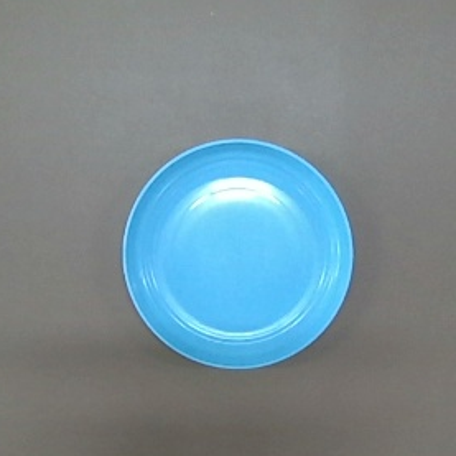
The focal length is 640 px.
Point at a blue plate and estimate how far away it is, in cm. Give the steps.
Location: (239, 249)
Endpoints: (237, 139), (237, 367)
Apparent size = 367 - 139 = 228 px
Actual size ~ 19.7 cm
Distance = focal length * actual size / apparent size = 640 * 19.7 / 228 = 55.3 cm
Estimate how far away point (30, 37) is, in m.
0.540
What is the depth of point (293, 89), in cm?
54.8
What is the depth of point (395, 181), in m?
0.562
